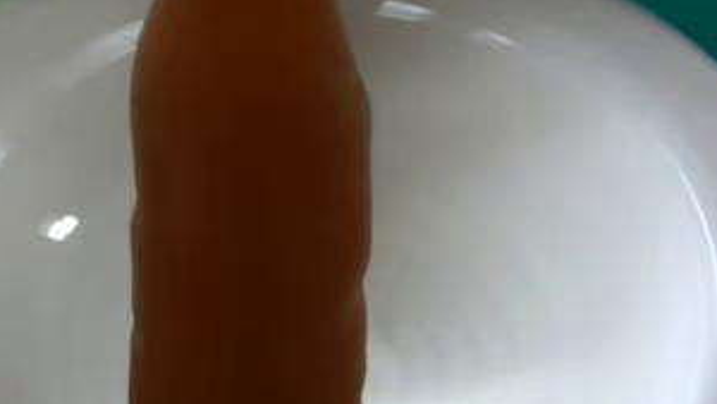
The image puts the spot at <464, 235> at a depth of 5.8 inches.
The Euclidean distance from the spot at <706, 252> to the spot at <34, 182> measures 4.7 inches.
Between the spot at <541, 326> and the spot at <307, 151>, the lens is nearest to the spot at <307, 151>.
